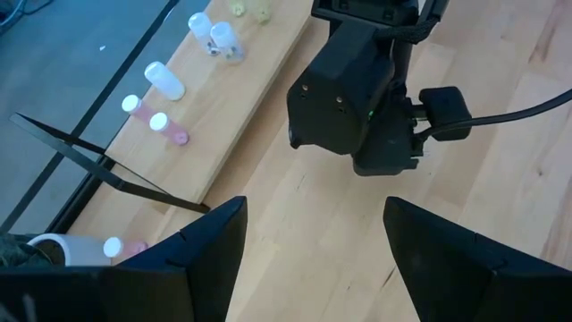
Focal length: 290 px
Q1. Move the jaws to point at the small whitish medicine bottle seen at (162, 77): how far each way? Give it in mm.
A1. 202 millimetres to the left and 30 millimetres up

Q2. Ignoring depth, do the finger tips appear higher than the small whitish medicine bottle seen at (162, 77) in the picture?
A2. no

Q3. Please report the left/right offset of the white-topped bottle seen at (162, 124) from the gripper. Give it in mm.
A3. 183 millimetres to the left

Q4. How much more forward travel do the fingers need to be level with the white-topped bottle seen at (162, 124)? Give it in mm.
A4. 288 millimetres

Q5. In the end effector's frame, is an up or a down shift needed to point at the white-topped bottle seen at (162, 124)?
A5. down

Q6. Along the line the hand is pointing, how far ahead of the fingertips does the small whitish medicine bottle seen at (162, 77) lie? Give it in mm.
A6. 353 millimetres

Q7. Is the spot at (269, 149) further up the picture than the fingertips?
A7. yes

